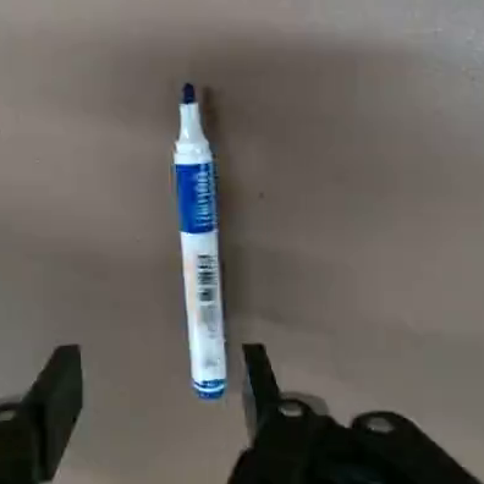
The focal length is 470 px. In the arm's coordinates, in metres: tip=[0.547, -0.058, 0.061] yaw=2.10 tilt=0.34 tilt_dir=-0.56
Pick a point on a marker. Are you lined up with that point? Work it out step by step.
Marker: at (197, 243)
Going straight down, the gripper lands at: (202, 298)
Offset right in the image ≈ -0.002 m
Offset up in the image ≈ 0.024 m
Image right, in the arm's axes = (cos(yaw), sin(yaw)) = (cos(2.10), sin(2.10)) = (-0.505, 0.863)
Image up, in the arm's axes = (-sin(yaw), cos(yaw)) = (-0.863, -0.505)
Move = offset right × image right + offset up × image up = -0.002 × (-0.505, 0.863) + 0.024 × (-0.863, -0.505) = (-0.020, -0.014) m
Goal = tip + move = (0.547, -0.058) + (-0.020, -0.014) = (0.527, -0.072) m
Distance to move = √((-0.020)² + (-0.014)²) = 0.024 m
Lined up (within 0.02 m)? 0.024 ≥ 0.02, so no
